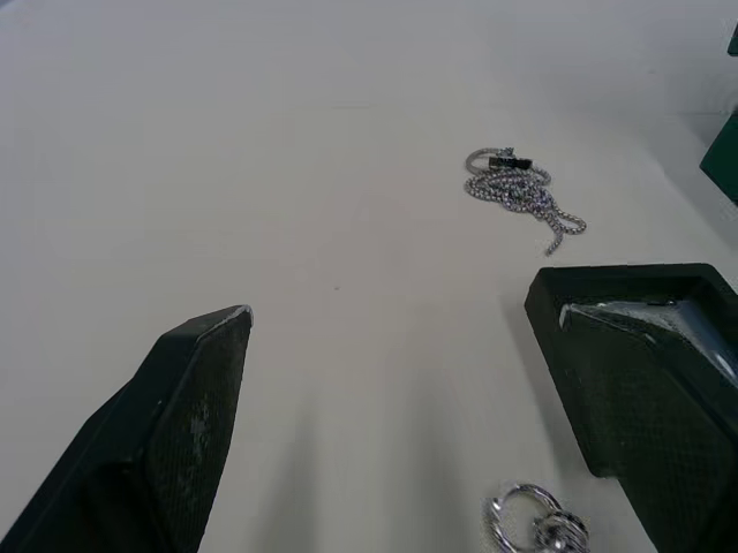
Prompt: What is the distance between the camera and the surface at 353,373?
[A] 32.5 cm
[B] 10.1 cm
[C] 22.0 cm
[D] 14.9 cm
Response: D

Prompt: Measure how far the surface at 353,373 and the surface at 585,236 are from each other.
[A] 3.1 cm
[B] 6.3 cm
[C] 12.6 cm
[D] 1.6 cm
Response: C

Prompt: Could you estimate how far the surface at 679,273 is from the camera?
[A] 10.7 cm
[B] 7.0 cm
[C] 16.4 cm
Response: C

